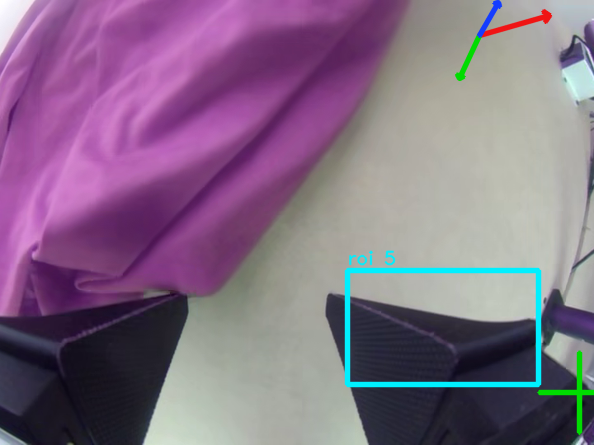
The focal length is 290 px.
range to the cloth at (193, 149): 100 millimeters
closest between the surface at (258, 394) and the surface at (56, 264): the surface at (56, 264)
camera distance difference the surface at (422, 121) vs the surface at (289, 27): 57 millimeters
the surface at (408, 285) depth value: 156 millimeters
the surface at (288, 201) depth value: 132 millimeters
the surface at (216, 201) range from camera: 110 millimeters
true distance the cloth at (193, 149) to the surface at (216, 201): 23 millimeters
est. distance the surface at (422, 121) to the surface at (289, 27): 102 millimeters
